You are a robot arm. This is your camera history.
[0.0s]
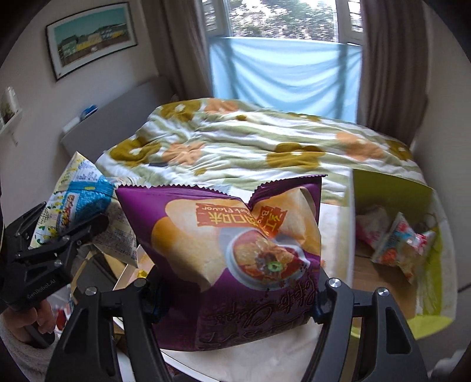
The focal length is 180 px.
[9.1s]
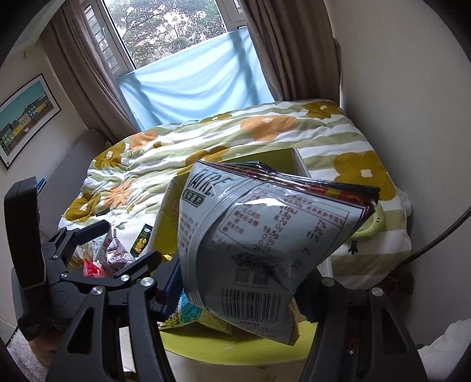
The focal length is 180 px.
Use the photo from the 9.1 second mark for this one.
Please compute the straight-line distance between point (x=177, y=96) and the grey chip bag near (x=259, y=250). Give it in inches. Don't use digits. Sixty-three inches
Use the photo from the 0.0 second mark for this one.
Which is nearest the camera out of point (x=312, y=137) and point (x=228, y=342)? Point (x=228, y=342)
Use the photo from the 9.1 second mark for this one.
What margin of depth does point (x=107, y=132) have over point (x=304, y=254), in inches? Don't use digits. Fifty inches
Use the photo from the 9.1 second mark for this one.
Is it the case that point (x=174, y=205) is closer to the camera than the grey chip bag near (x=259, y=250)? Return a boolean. False
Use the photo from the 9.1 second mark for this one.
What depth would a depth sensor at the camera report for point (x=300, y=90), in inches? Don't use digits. Forty-two inches
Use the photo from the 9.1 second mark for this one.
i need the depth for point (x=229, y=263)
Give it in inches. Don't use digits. Three inches
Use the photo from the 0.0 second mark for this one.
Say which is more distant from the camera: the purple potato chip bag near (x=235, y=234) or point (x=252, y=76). Point (x=252, y=76)
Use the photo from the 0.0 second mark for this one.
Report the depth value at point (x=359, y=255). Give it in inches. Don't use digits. Eleven inches
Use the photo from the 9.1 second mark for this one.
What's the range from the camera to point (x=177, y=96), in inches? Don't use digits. Fifty-one inches
